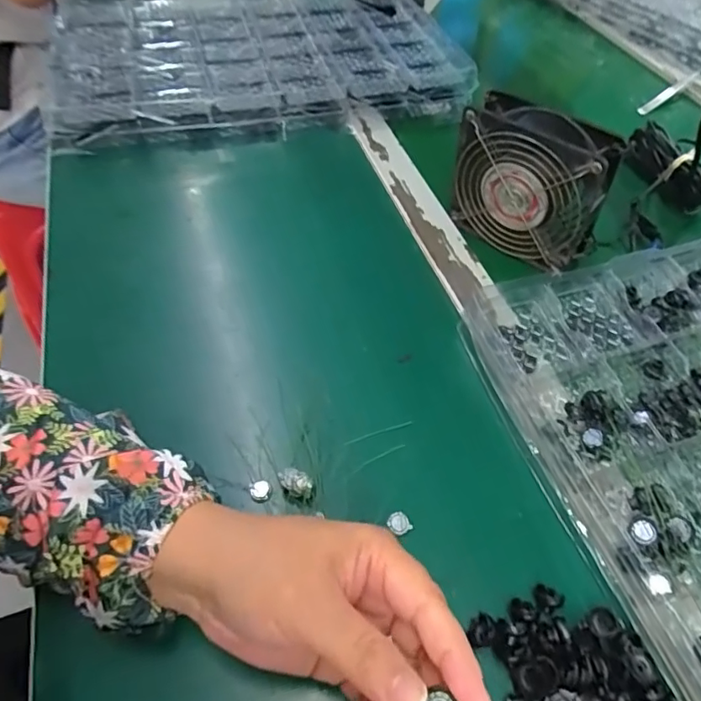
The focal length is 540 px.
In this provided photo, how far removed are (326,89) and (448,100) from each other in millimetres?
140

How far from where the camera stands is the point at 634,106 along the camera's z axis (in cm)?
66.5

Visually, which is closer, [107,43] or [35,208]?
[107,43]

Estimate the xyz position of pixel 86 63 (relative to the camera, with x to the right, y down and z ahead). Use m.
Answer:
(-0.297, -0.325, 0.608)

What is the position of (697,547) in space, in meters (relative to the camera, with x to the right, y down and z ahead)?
(0.194, 0.110, 0.297)

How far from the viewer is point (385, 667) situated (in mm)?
199

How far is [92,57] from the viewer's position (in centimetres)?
61.2

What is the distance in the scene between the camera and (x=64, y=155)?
541 millimetres

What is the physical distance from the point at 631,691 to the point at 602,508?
3.64 inches

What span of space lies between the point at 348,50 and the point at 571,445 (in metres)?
0.551

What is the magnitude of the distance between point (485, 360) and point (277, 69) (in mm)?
430

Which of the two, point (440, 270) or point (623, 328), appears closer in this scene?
point (623, 328)

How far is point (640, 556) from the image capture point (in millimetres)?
293

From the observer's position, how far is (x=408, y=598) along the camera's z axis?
21.6 cm

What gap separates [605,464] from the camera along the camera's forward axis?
32.3 centimetres

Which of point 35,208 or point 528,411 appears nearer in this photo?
point 528,411

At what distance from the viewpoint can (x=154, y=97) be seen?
552mm

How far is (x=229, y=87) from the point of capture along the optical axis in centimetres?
57.9

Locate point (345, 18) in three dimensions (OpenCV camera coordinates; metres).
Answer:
(-0.007, -0.447, 0.702)

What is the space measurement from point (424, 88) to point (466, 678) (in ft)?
1.843

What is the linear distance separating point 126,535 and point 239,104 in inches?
17.99

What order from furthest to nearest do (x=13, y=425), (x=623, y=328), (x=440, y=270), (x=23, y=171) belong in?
(x=23, y=171)
(x=440, y=270)
(x=623, y=328)
(x=13, y=425)

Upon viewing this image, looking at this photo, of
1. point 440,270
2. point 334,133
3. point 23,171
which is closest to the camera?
point 440,270
